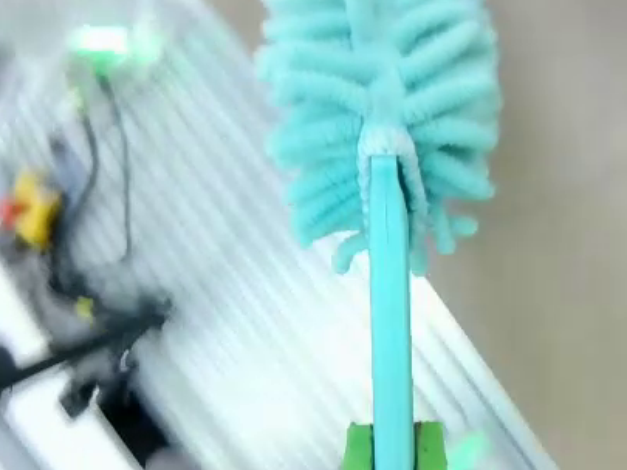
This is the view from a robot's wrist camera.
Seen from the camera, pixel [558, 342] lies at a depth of 400 mm.
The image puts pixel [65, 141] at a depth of 754 mm.
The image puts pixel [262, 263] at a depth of 664 mm.
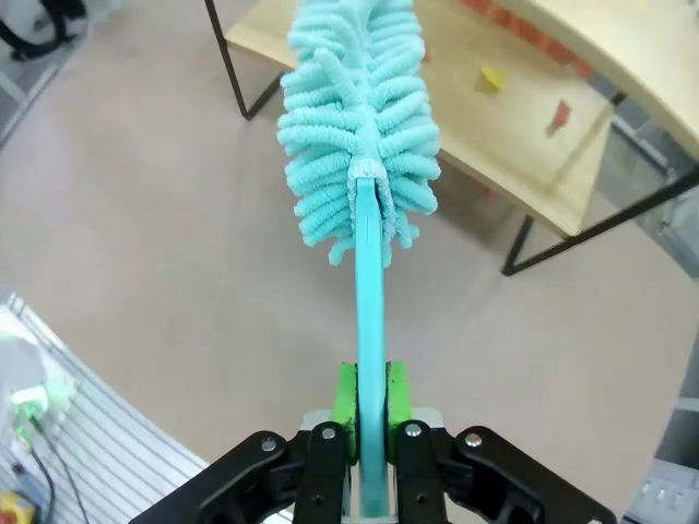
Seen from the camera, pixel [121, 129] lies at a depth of 490 mm.
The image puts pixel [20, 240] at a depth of 453 mm.
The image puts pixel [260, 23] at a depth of 347 mm.
